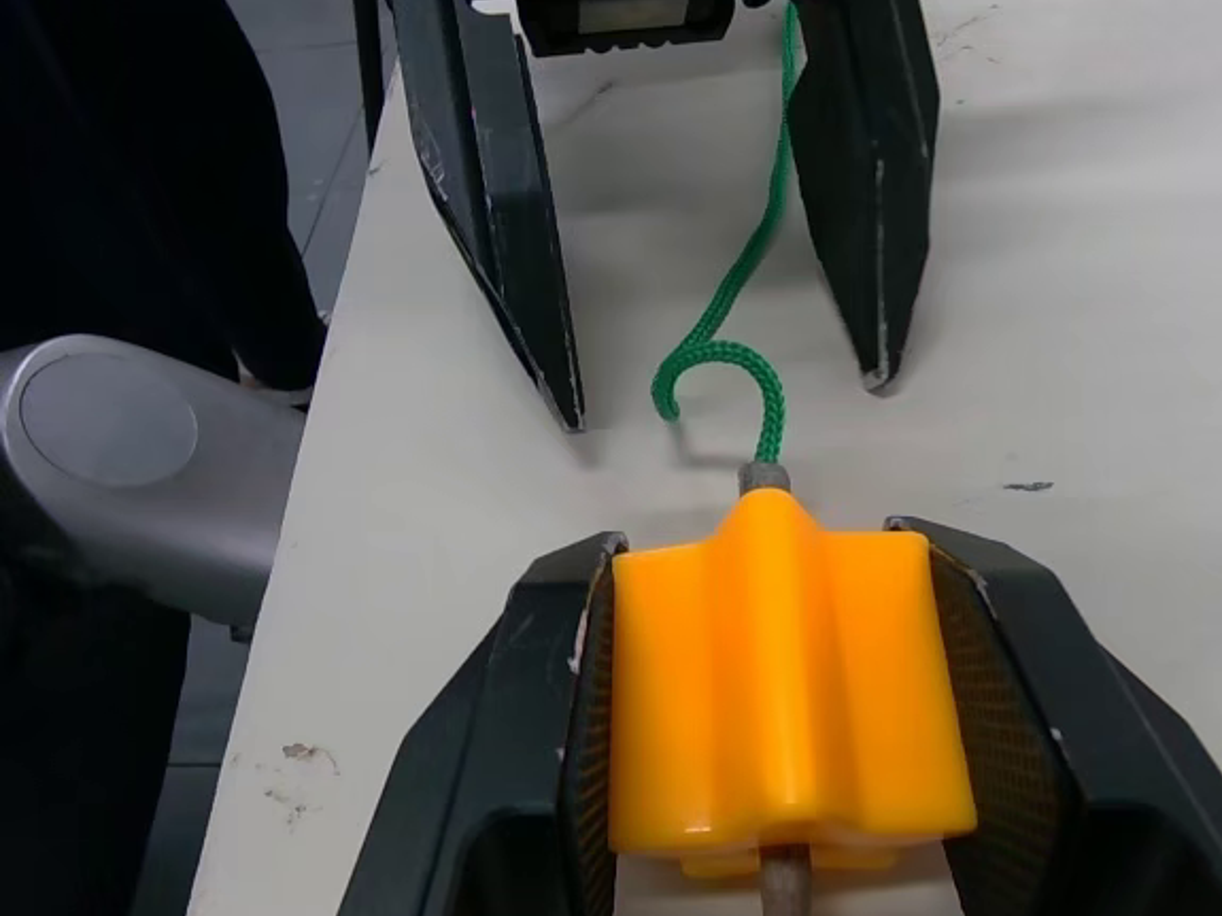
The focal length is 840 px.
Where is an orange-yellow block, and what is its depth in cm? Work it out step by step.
Pixel: (787, 715)
Edge pixels: (773, 488), (793, 843)
Size in the image = sqrt((793 - 773)**2 + (843 - 488)**2) = 356 px
Physical size ~ 3.2 cm
Distance from the camera = focal length * physical size / size in the image = 840 * 3.2 / 356 = 7.6 cm
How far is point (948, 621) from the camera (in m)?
0.08
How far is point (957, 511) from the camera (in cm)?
10.7
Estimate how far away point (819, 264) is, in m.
0.13
